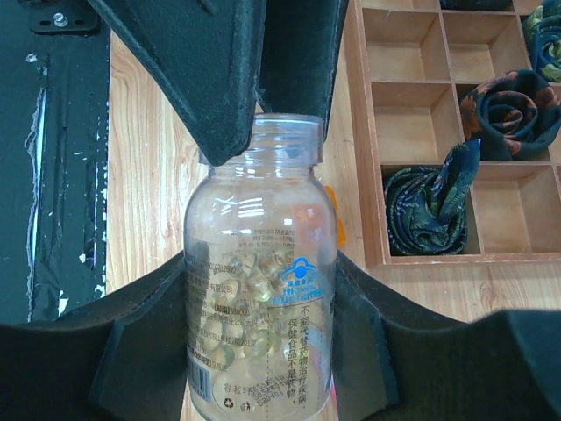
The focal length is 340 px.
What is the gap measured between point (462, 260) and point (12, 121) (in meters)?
0.442

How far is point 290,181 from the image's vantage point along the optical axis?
0.310 ft

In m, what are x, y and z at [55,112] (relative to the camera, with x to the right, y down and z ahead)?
(-0.226, -0.097, 0.343)

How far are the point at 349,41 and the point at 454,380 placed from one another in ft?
1.259

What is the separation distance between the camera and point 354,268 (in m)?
0.112

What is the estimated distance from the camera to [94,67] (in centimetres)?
35.9

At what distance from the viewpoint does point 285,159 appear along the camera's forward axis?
0.094 meters

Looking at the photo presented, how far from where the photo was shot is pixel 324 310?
0.104 metres

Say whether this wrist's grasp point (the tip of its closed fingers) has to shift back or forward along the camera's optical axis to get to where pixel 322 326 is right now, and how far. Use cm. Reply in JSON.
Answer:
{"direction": "back", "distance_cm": 4.5}

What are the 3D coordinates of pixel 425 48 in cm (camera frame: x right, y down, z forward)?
(16.4, -17.7, 37.6)

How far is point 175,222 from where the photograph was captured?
1.068 ft

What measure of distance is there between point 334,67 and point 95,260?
290 millimetres

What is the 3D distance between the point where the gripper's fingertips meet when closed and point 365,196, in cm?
19.7

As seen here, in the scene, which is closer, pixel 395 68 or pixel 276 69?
pixel 276 69

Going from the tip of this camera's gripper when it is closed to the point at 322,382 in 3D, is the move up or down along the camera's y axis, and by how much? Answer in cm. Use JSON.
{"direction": "down", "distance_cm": 3.5}

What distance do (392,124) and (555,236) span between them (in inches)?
7.22

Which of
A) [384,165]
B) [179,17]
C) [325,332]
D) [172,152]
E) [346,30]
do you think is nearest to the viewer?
[179,17]

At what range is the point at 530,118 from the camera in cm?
31.9

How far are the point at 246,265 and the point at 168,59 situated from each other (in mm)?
56

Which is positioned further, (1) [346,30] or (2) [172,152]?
(1) [346,30]

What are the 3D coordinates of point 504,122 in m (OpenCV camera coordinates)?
(0.223, -0.084, 0.332)

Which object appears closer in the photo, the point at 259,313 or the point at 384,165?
the point at 259,313

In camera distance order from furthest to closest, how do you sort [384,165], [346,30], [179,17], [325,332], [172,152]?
[346,30]
[172,152]
[384,165]
[325,332]
[179,17]

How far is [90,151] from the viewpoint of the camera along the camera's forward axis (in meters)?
0.337

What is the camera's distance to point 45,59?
0.354 meters

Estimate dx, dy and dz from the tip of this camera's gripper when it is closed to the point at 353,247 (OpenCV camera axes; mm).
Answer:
(80, 19, 182)

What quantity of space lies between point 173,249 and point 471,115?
0.294m
